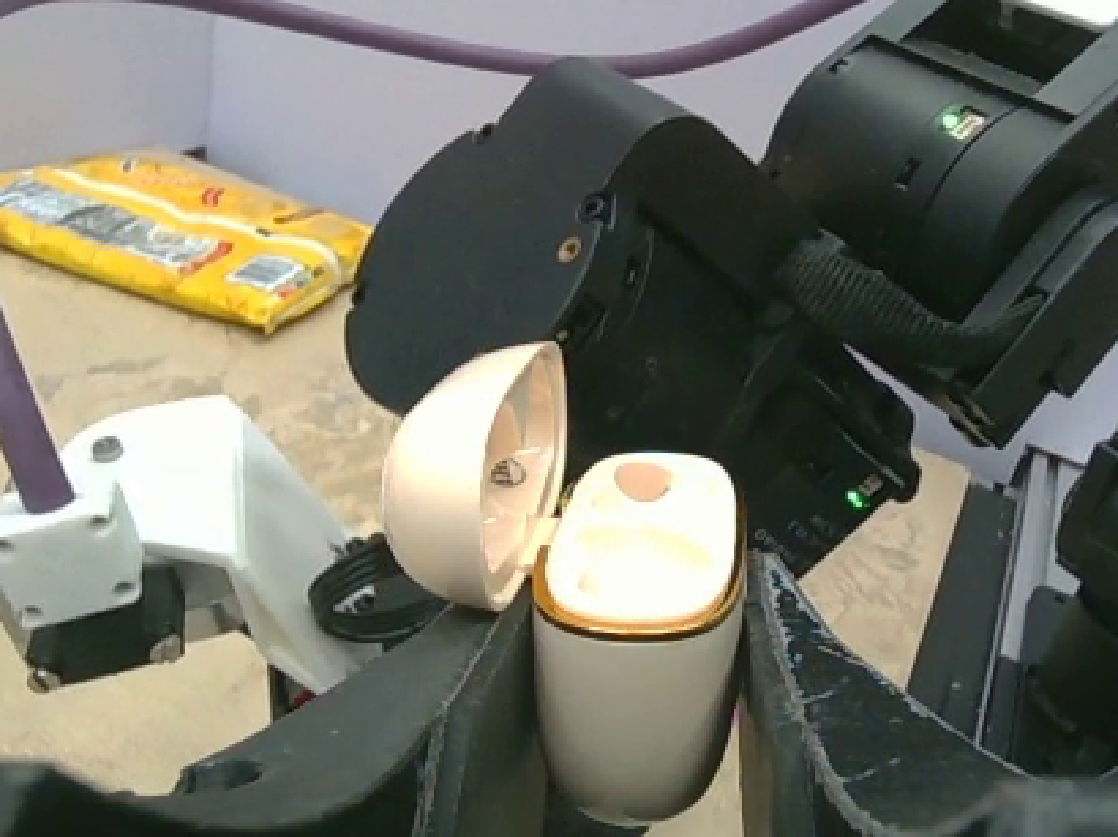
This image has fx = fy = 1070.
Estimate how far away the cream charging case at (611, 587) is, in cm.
11.6
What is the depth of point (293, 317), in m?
0.646
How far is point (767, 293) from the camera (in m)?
0.191
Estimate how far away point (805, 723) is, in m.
0.088
